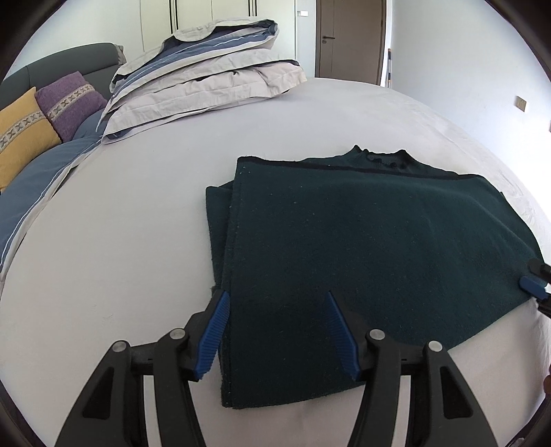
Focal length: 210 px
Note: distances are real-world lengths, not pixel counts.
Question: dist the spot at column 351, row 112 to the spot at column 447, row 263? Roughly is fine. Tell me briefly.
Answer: Roughly 509 mm in a straight line.

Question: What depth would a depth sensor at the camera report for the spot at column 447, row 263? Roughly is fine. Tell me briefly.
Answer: Roughly 162 mm.

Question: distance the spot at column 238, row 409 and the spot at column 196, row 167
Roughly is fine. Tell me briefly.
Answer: Approximately 329 mm.

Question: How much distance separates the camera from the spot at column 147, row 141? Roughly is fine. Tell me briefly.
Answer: It's roughly 441 mm from the lens.

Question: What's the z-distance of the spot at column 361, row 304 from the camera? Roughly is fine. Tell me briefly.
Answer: It's roughly 148 mm from the lens.

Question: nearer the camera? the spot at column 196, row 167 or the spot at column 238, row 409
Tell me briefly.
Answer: The spot at column 238, row 409 is nearer.

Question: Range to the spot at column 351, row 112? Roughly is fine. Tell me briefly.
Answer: 499 mm from the camera.

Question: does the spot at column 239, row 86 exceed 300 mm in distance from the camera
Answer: yes

